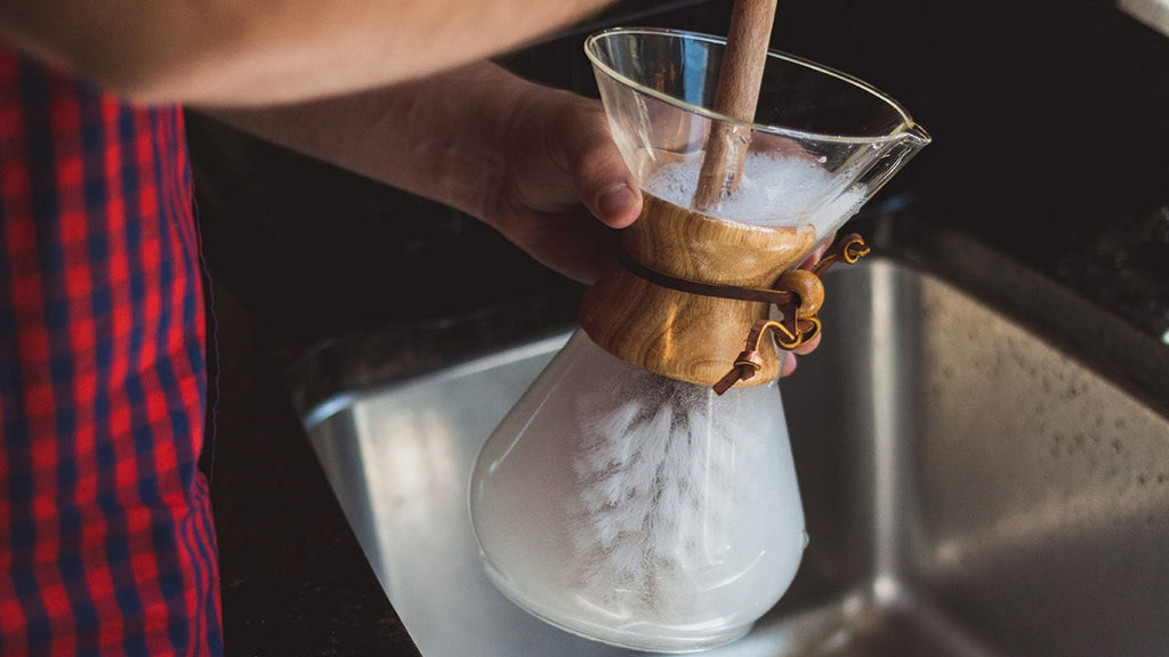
Estimate depth: the spot at pixel (410, 436). Measure in mm. No need to be exact.
1005
Of the two, the spot at pixel (551, 242) and the spot at pixel (655, 57), which is closest to the camera?
spot at pixel (655, 57)
What's the camera's distance to the glass funnel top at (782, 143) in mm? No need to be exact.
663
